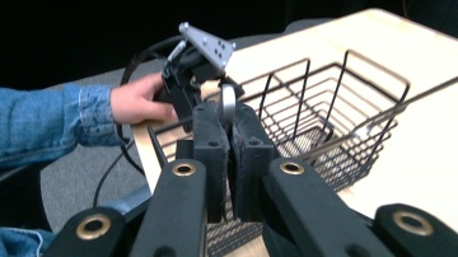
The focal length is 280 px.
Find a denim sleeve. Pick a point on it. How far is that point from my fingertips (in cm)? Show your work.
Where the fingertips would meet: at (219, 120), depth ≈ 11.2 cm
Denim sleeve: at (0, 127), depth ≈ 35.2 cm
Ahead = object depth - fingertip depth = 35.2 - 11.2 = 24.0 cm
Right of the fingertips ≈ -26.2 cm
Down from the fingertips ≈ 2.4 cm
Distance = √(ahead² + right² + down²) = √(24.0² + (-26.2)² + 2.4²) = 35.6 cm
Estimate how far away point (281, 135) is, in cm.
36.8
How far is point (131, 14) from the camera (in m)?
1.298
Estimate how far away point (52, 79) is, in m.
1.380
